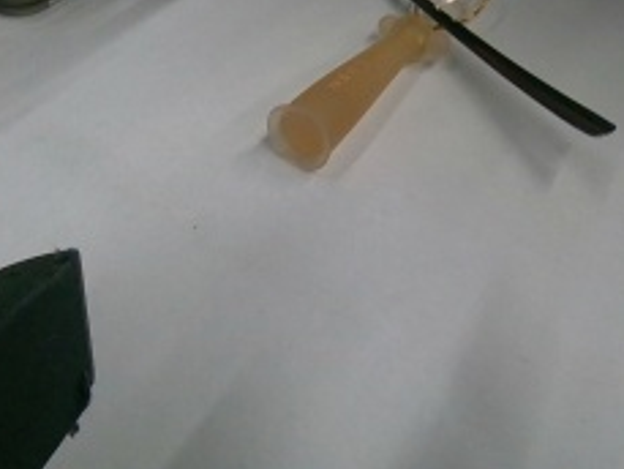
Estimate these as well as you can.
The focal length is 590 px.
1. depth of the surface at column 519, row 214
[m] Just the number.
0.173
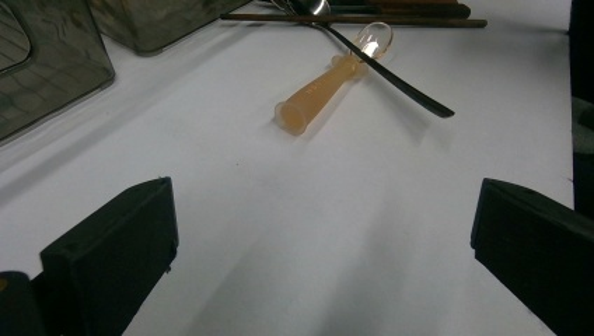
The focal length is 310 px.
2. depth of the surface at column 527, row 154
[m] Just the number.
0.188
